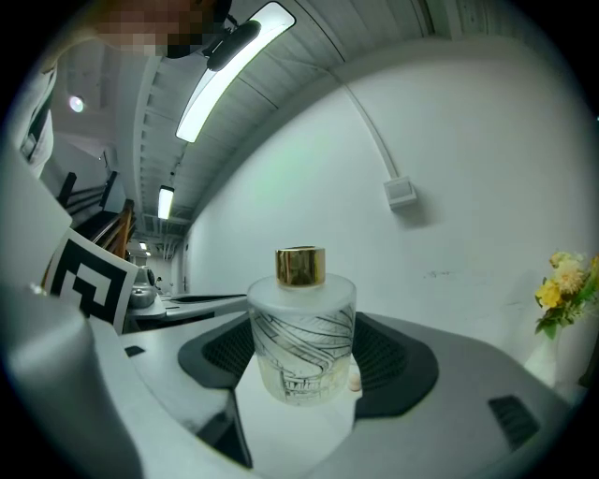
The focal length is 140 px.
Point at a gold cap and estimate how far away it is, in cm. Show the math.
Position in the image: (300, 265)
Endpoints: (300, 246), (300, 287)
Size in pixels = 287 − 246 = 41 px
Physical size ≈ 2.3 cm
Distance = focal length × physical size ÷ size in pixels = 140 × 2.3 ÷ 41 = 7.9 cm
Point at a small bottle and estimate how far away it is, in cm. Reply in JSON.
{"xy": [302, 327], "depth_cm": 6.1}
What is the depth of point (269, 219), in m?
0.804
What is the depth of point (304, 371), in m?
0.060
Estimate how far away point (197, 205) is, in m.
2.381
